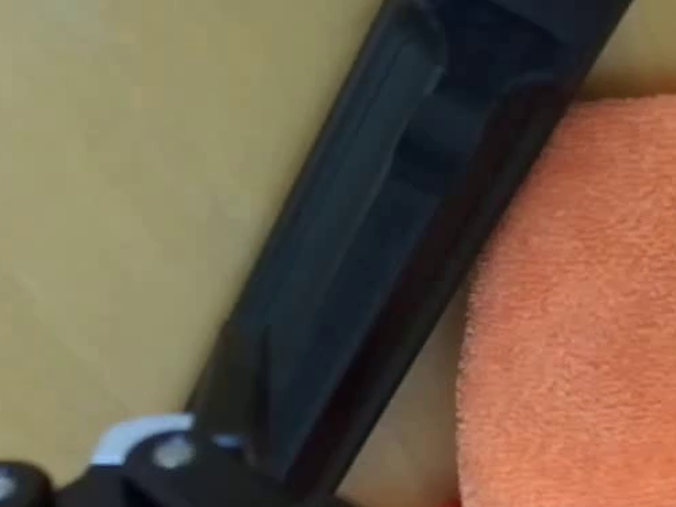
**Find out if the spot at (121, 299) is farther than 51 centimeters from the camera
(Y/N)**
N

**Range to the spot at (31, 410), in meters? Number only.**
0.283

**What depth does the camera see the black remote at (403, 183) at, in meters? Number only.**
0.230

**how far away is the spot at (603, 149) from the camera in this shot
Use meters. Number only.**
0.231

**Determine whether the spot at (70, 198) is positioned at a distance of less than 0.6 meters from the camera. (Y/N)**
Y

